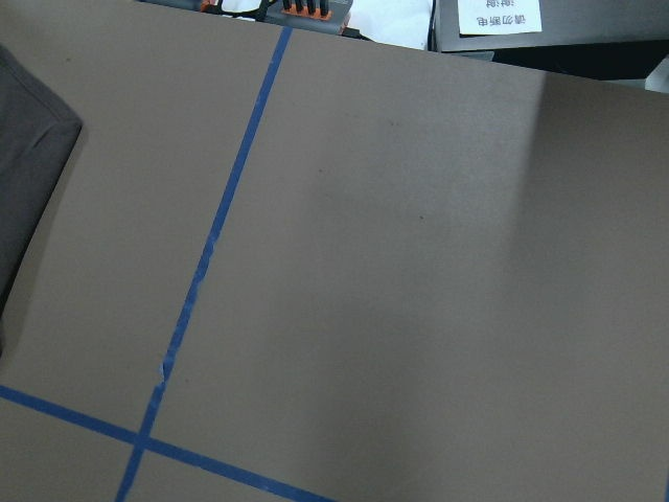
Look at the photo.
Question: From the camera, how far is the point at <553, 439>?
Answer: 36.7 centimetres from the camera.

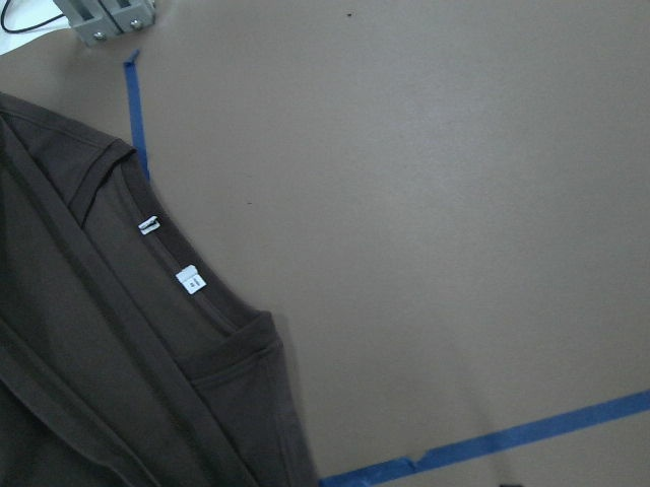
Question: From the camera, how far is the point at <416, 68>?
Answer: 35.1 centimetres from the camera.

